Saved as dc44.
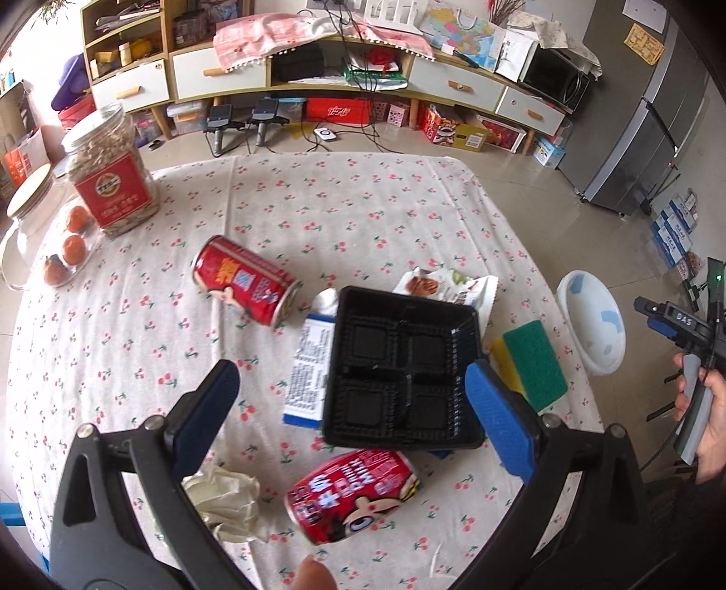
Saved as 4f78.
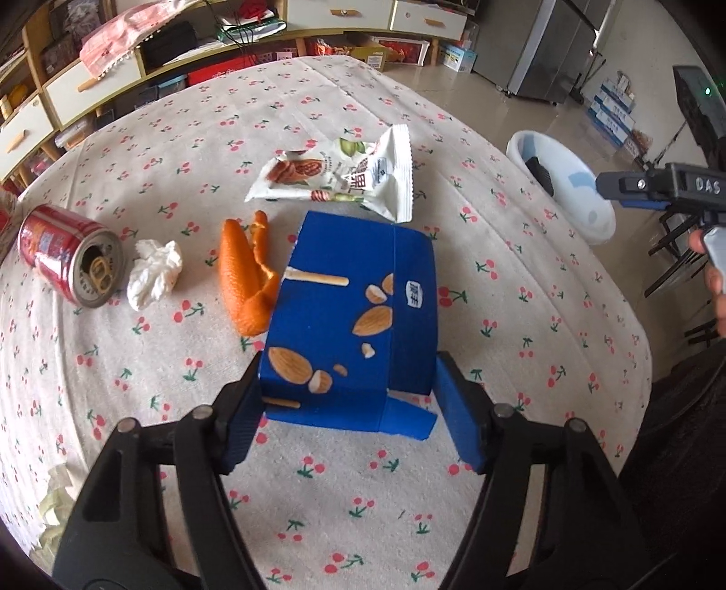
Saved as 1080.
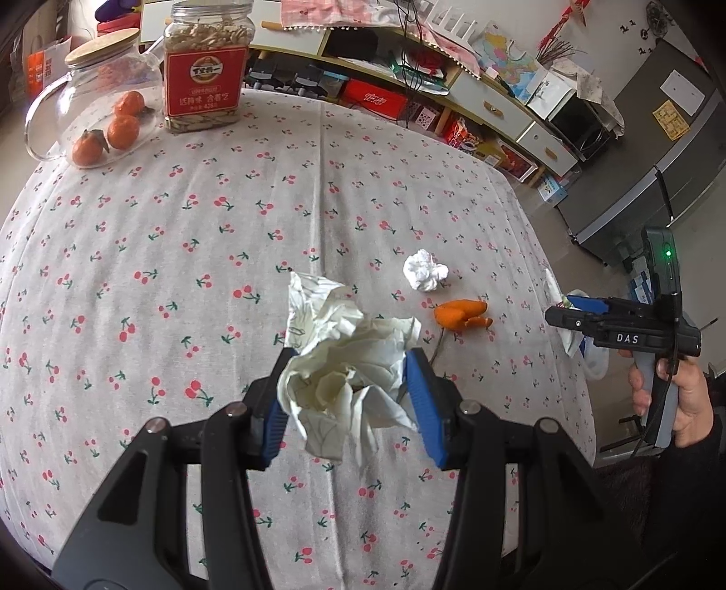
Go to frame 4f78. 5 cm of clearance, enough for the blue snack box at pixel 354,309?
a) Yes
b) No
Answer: b) No
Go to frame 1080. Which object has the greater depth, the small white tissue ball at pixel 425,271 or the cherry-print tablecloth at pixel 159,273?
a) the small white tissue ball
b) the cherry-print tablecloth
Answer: a) the small white tissue ball
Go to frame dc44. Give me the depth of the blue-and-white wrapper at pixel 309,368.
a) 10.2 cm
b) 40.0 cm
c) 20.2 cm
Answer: c) 20.2 cm
